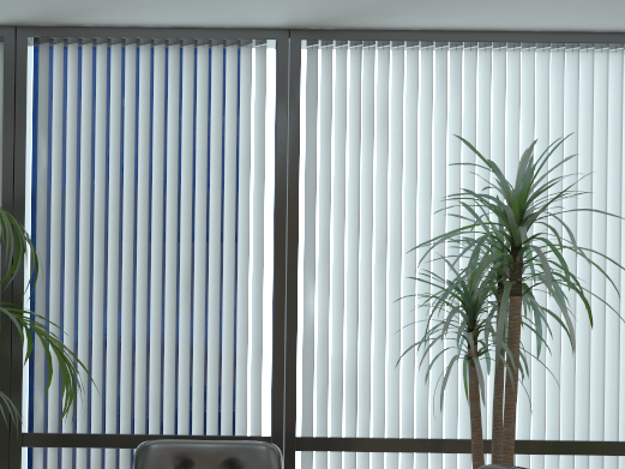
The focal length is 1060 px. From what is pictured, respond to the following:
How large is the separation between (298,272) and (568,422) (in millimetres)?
1739

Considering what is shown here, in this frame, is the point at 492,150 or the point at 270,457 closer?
the point at 270,457

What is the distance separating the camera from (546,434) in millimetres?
6028

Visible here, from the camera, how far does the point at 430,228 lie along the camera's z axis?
6.05 meters

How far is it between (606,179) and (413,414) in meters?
1.70

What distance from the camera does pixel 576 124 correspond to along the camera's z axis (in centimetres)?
620

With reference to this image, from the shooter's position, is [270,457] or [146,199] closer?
[270,457]

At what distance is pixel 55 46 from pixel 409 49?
200cm

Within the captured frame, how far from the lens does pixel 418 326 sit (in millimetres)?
6030

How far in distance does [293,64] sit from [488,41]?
1.09 metres

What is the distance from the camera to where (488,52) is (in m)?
6.20

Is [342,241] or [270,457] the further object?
[342,241]

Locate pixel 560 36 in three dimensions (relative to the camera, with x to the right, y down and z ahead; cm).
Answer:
(136, -108, 614)

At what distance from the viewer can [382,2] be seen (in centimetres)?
561

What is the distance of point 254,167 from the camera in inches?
238

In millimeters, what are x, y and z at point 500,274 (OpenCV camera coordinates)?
(942, 206, 5446)

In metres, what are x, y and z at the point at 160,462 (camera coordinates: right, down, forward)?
(-0.65, 0.98, 4.45)

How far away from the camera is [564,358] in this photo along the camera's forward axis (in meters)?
6.08

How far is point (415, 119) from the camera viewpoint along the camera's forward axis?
6.12 m

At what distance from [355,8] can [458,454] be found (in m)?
2.49

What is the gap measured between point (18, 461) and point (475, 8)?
135 inches
